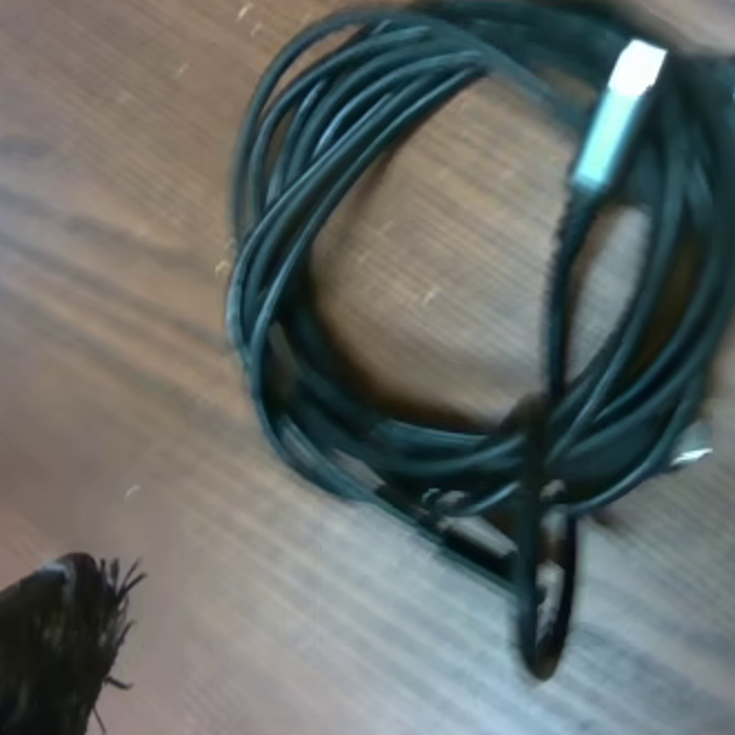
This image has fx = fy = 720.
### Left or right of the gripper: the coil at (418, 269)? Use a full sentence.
The coil at (418, 269) is positioned to the gripper's left.

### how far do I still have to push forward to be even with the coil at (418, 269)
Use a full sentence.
In the pointing direction, the distance still to close between the jaws and the coil at (418, 269) is 10.8 cm.

